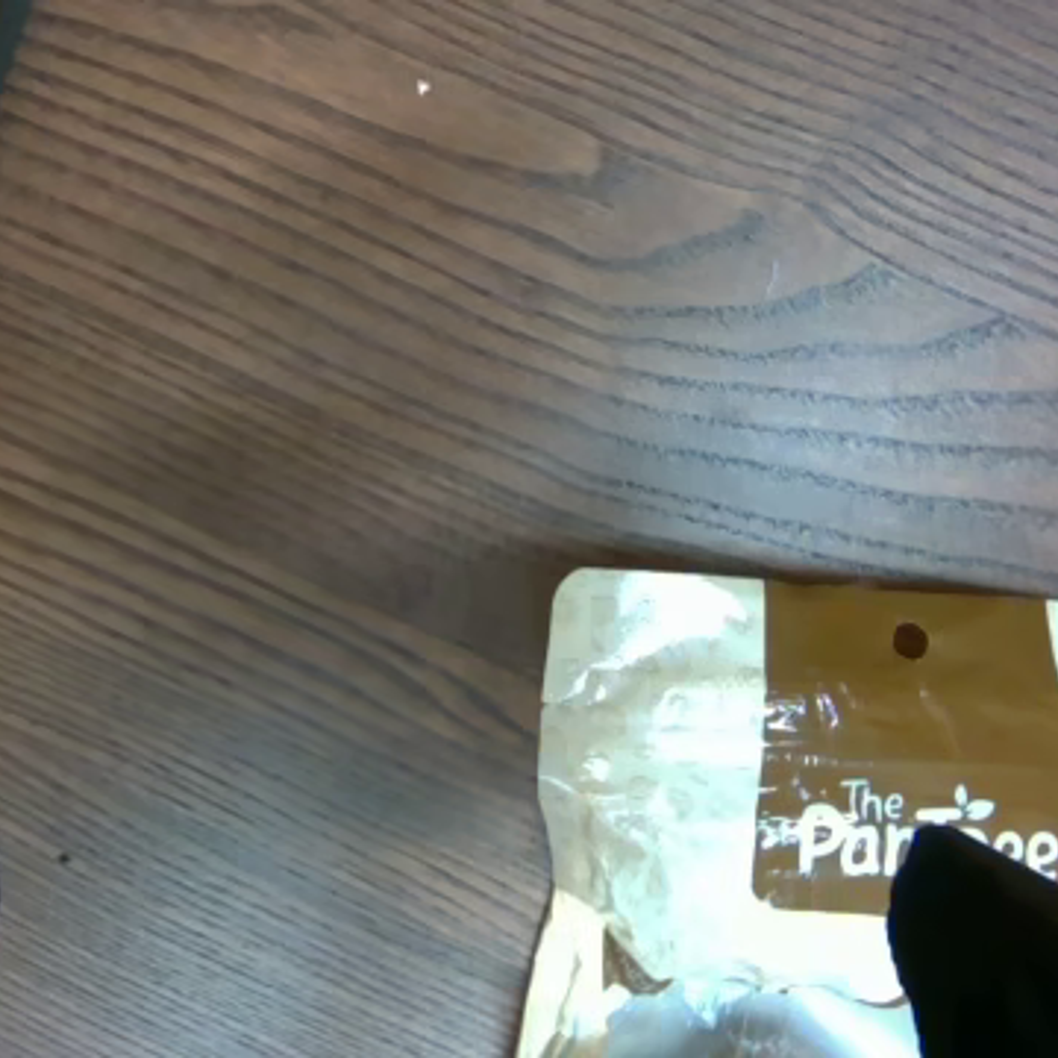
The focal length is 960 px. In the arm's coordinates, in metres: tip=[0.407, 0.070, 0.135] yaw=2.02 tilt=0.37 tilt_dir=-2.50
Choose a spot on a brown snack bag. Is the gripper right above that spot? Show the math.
Brown snack bag: at (789, 721)
Going straight down, the gripper lands at: (467, 614)
Gap right in the image ≈ 0.066 m
Gap up in the image ≈ -0.013 m
Image right, in the arm's axes = (cos(yaw), sin(yaw)) = (cos(2.02), sin(2.02)) = (-0.434, 0.901)
Image up, in the arm's axes = (-sin(yaw), cos(yaw)) = (-0.901, -0.434)
Move = gap right × image right + gap up × image up = 0.066 × (-0.434, 0.901) + (-0.013) × (-0.901, -0.434) = (-0.017, 0.065) m
Goal = tip + move = (0.407, 0.070) + (-0.017, 0.065) = (0.390, 0.135) m
Length of the move = √((-0.017)² + 0.065²) = 0.067 m
Lined up (within 0.02 m)? 0.067 ≥ 0.02, so no
